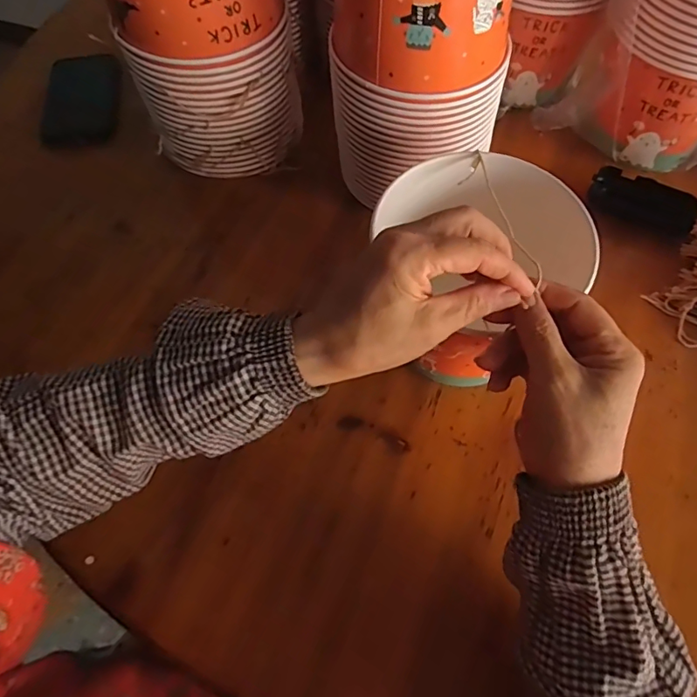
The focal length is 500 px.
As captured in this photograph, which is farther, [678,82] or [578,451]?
[678,82]

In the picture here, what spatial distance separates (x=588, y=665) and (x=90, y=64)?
2.621ft

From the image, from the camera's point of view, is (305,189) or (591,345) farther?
(305,189)

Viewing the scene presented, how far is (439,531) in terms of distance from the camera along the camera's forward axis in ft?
1.28

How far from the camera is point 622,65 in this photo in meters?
0.45

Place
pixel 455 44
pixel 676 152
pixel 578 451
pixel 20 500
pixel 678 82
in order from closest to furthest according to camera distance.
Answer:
1. pixel 578 451
2. pixel 20 500
3. pixel 455 44
4. pixel 678 82
5. pixel 676 152

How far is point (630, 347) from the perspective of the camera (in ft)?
0.84

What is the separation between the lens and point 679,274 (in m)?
0.47

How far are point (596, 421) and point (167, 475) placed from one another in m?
0.33

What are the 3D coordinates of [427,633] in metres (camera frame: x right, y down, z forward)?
(0.057, 0.193, 0.366)

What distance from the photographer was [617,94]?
0.47m

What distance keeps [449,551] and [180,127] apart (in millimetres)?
463

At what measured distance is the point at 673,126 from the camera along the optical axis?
1.549 ft

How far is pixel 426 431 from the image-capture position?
0.43m

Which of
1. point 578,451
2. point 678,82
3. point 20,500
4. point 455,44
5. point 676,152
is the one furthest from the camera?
point 676,152

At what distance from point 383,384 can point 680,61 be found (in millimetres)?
409

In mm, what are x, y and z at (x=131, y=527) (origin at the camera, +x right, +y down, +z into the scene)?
(-159, 130, 414)

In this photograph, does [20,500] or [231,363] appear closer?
[231,363]

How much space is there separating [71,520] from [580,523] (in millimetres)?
301

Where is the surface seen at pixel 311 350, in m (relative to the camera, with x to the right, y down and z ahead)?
(-0.018, 0.000, 0.269)

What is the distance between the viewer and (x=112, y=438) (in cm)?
29.8

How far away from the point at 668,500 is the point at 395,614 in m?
0.23

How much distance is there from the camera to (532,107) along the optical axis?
1.896 ft
